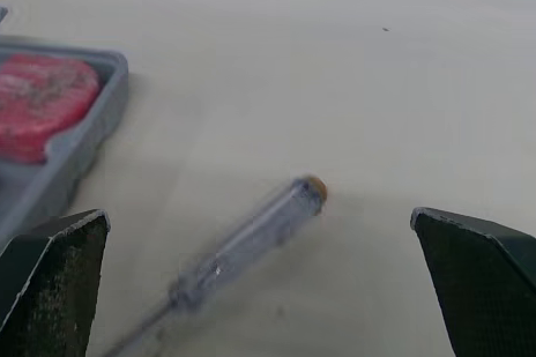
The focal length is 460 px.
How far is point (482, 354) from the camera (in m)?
0.08
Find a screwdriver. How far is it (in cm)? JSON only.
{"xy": [297, 203], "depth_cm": 16.4}
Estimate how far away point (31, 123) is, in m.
0.18
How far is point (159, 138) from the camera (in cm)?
19.2
